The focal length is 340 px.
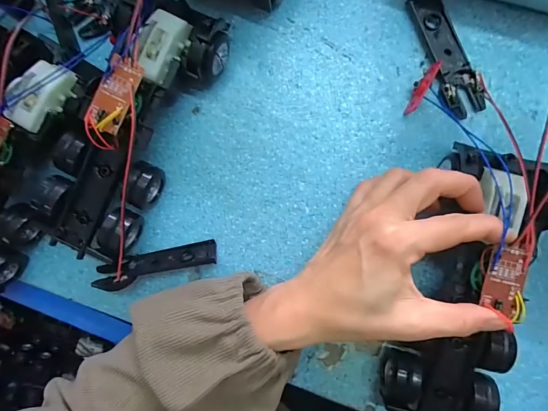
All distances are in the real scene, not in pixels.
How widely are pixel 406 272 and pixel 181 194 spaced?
0.17m

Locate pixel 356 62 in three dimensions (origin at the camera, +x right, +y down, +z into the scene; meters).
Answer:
(0.061, -0.106, 0.257)

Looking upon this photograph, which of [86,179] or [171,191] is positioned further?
[171,191]

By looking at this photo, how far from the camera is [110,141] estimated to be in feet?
0.71

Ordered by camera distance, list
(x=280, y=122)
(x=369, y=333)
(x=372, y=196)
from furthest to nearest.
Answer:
(x=280, y=122)
(x=372, y=196)
(x=369, y=333)

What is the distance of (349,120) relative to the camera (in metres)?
0.26

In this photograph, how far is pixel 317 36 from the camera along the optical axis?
257 mm

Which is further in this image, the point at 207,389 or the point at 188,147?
the point at 188,147

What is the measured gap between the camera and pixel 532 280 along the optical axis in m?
0.26

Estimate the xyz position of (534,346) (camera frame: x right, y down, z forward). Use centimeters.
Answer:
(19.5, 10.6, 25.7)

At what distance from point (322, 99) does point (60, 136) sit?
19.0cm

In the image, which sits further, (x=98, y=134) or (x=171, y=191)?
(x=171, y=191)

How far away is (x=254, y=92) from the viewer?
0.26 m

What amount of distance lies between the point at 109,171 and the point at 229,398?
174mm

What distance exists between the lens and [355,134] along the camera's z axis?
0.26 m

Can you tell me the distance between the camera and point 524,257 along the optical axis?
202 millimetres

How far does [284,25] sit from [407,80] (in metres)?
0.10

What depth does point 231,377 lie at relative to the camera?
0.666 feet

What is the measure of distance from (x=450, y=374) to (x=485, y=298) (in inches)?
2.63

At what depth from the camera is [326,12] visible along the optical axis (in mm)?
257

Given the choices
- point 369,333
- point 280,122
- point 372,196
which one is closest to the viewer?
point 369,333

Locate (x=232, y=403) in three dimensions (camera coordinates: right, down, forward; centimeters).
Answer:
(-2.6, 12.6, 21.5)
